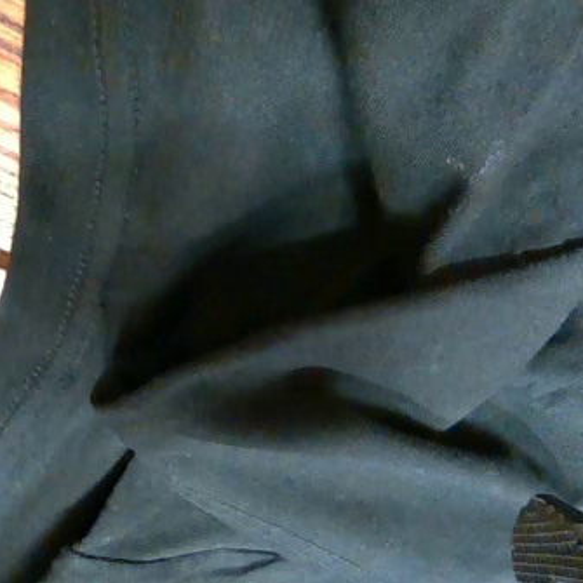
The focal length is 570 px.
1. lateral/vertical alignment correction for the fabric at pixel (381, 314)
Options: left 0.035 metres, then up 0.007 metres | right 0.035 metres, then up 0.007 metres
right 0.035 metres, then up 0.007 metres
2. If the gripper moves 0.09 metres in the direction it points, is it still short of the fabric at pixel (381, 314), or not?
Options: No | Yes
No
